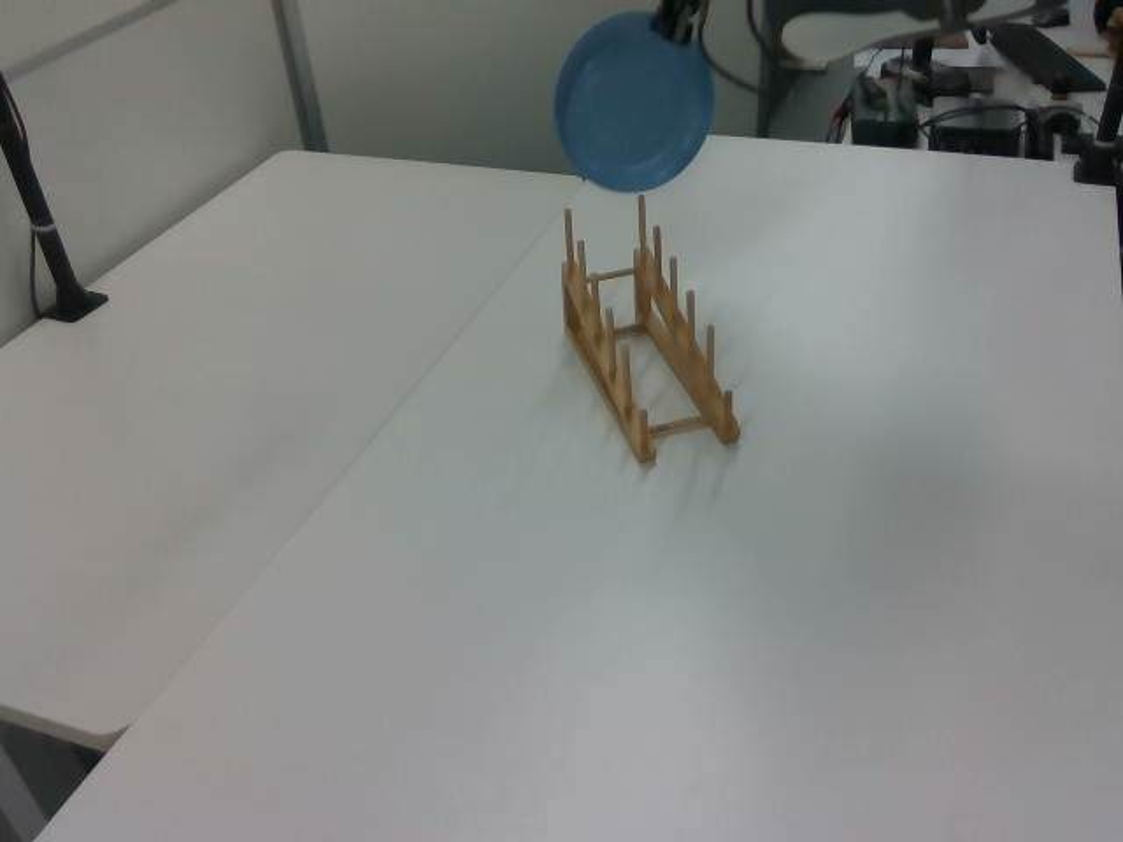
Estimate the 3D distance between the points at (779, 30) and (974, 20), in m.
0.163
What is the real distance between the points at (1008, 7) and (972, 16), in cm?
2.8
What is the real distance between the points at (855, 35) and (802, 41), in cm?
4.5
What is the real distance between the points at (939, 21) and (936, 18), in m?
0.006
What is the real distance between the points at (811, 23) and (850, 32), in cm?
3.4
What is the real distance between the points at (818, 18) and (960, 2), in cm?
11.5
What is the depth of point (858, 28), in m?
0.926
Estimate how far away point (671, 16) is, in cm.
118.0
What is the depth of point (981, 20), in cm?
89.5
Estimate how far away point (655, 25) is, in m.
1.219
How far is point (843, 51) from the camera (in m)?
0.955
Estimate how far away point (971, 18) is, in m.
0.894
